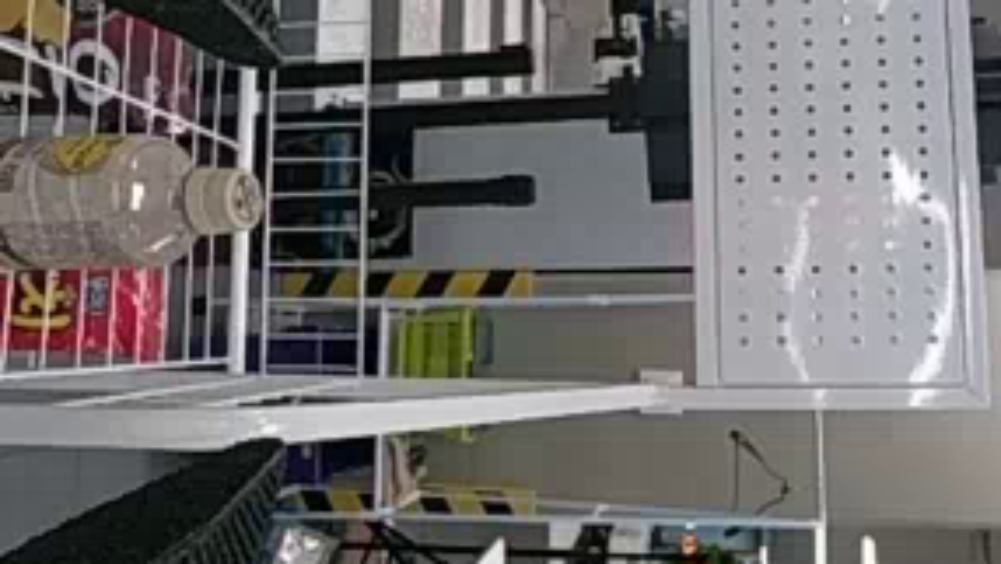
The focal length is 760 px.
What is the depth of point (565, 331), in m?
2.216
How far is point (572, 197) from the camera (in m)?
2.270
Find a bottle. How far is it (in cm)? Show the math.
Position in the image: (99, 201)
Endpoints: (106, 138), (106, 267)
Span in pixels = 267 − 138 = 129 px
Actual span ≈ 5.9 cm
Depth = focal length × actual span / span in pixels = 760 × 5.9 / 129 = 34.8 cm
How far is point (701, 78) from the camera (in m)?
0.539
